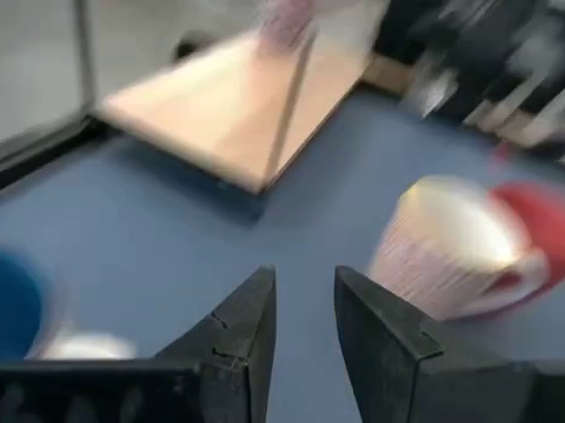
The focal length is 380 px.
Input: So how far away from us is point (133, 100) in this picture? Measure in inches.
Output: 15.5 inches.
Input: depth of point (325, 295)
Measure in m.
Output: 0.327 metres.
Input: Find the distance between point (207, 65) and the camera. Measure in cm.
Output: 48.8 centimetres.
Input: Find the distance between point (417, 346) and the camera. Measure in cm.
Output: 6.3 centimetres.
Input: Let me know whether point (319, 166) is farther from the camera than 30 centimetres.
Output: Yep.
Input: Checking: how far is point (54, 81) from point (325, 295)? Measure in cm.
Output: 237.2 centimetres.
